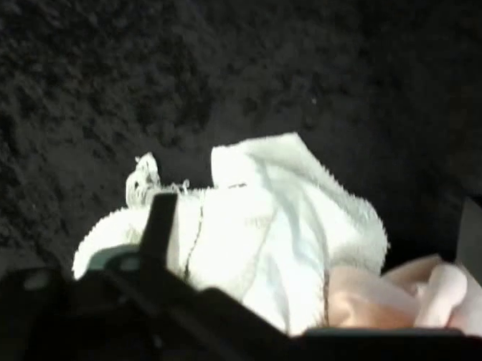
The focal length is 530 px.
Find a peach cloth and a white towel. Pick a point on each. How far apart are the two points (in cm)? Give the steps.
Peach cloth: pixel (378, 301), depth ~ 27.1 cm
White towel: pixel (275, 225), depth ~ 27.8 cm
Gap across the image ~ 6.4 cm
Depth gap = 27.8 - 27.1 = 0.7 cm
Straight-line distance = sqrt(gap across the image**2 + depth gap**2) = sqrt(6.4**2 + 0.7**2) = 6.4 cm
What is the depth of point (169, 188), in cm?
37.2
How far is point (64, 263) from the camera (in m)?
0.419
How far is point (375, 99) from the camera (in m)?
0.344
